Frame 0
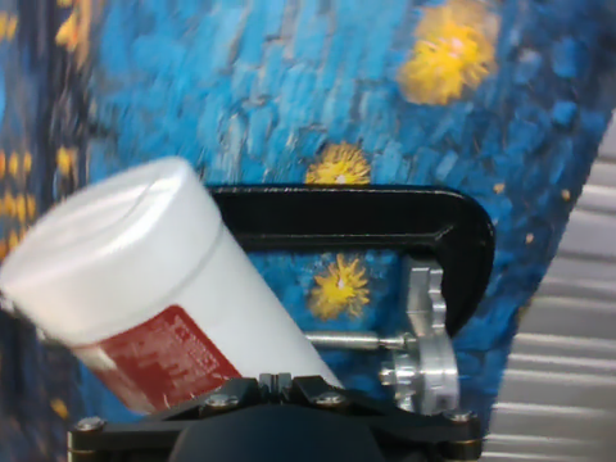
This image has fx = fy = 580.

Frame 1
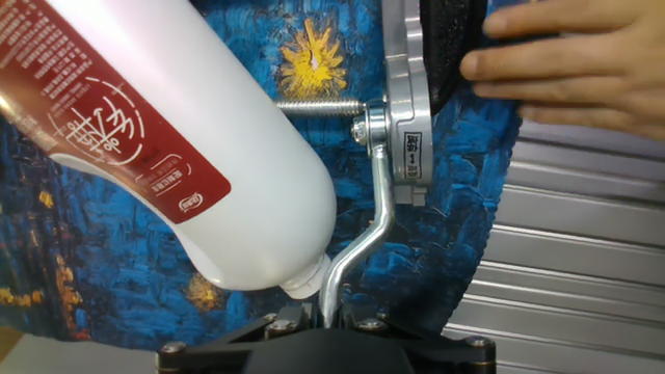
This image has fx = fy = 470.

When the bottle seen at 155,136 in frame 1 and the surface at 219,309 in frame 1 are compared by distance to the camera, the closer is the bottle seen at 155,136 in frame 1.
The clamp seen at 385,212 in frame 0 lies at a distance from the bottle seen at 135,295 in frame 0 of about 182 mm.
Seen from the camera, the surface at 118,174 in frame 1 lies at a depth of 239 mm.
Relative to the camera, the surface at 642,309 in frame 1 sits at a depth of 406 mm.
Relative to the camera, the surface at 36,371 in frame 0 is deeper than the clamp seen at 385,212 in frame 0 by 62 mm.
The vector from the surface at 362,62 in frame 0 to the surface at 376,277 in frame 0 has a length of 160 mm.
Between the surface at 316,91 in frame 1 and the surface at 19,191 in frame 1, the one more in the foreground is the surface at 316,91 in frame 1.
